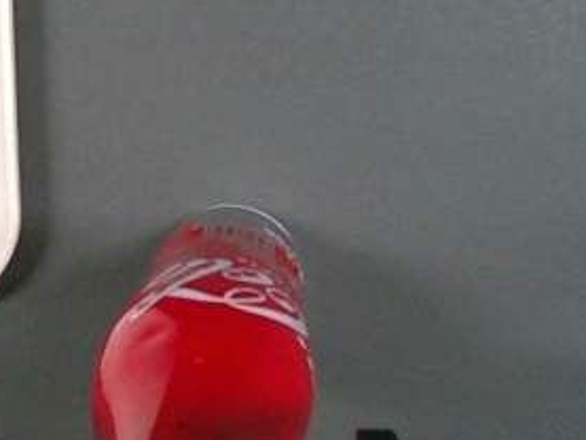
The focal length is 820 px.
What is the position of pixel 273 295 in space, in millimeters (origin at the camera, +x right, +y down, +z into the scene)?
(-5, 18, 197)

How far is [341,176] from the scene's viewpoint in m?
0.29

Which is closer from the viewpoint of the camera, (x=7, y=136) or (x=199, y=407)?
(x=199, y=407)

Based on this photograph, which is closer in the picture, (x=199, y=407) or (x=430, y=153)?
(x=199, y=407)

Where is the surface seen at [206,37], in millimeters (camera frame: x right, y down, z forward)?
(-31, -64, 283)

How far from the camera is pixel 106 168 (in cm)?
28.9

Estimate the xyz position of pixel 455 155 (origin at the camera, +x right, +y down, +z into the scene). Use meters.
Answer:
(0.057, -0.023, 0.294)

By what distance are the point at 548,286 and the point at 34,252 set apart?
18.7 cm

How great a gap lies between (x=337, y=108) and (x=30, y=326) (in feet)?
0.45

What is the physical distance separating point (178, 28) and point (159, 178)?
5.4cm

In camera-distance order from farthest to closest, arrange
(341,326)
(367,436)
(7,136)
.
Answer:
(341,326)
(7,136)
(367,436)

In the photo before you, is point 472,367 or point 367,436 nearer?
point 367,436

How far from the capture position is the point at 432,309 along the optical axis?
0.998 feet

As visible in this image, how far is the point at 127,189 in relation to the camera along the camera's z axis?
291 millimetres

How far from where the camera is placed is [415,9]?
28.4cm

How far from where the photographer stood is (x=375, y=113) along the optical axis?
0.953ft

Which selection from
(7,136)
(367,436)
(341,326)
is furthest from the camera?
(341,326)

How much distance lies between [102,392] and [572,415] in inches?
8.13

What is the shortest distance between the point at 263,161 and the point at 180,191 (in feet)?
0.10

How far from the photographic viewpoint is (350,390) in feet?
1.01

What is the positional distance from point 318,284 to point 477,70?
0.09 m

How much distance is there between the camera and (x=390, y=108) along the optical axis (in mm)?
290

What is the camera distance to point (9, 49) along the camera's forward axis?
0.28 meters
